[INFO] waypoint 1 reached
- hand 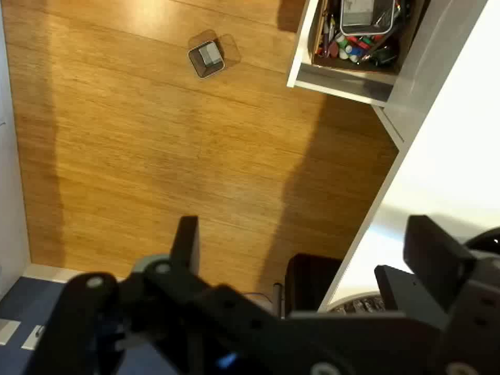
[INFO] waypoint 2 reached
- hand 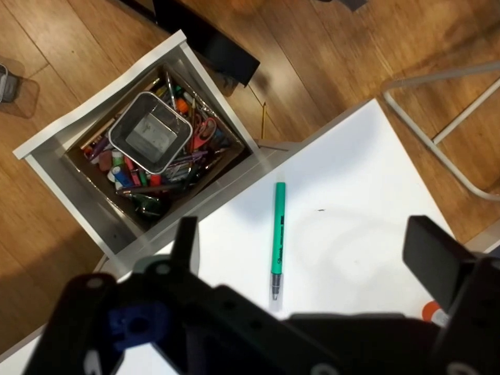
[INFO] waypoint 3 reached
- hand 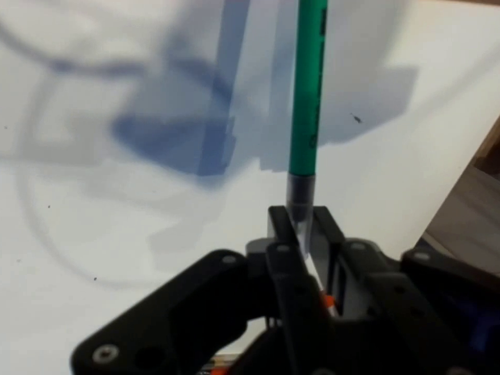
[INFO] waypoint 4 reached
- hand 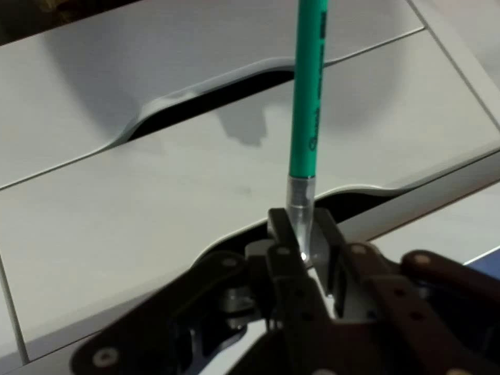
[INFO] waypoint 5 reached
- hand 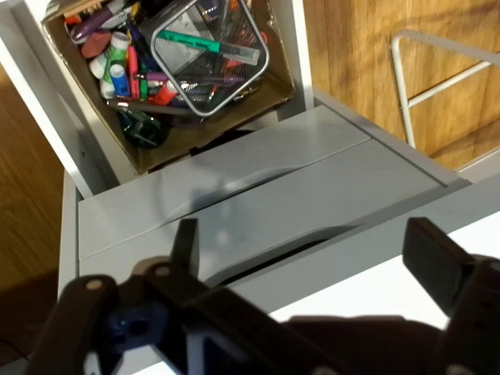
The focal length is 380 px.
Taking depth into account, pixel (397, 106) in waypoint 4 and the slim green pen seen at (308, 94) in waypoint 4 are 0.15 m apart.
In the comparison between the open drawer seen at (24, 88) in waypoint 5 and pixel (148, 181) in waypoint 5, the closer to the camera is the open drawer seen at (24, 88) in waypoint 5.
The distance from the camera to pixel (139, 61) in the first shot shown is 1.32 m.
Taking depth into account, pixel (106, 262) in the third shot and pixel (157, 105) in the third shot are 0.11 m apart.
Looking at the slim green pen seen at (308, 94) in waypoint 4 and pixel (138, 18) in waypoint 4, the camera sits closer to the slim green pen seen at (308, 94) in waypoint 4.
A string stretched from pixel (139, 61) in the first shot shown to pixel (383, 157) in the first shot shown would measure 0.95 m.
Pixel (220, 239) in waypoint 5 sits 0.34 m from the camera.
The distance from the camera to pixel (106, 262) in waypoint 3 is 0.23 m.
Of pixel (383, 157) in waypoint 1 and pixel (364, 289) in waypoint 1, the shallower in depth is pixel (364, 289) in waypoint 1.
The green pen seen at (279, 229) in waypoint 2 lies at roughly 0.39 m from the camera.
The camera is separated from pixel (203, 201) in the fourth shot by 0.24 m.
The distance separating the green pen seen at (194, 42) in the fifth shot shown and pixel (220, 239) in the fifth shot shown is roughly 0.22 m.
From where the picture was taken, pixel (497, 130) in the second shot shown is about 1.24 m away.
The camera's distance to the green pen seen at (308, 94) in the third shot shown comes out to 0.14 m.
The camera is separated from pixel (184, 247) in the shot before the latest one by 0.23 m.
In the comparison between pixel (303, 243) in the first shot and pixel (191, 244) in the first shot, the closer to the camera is pixel (191, 244) in the first shot.
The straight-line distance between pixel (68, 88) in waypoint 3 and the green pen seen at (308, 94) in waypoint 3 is 0.10 m.
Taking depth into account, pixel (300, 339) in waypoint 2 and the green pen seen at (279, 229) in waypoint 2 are 0.31 m apart.
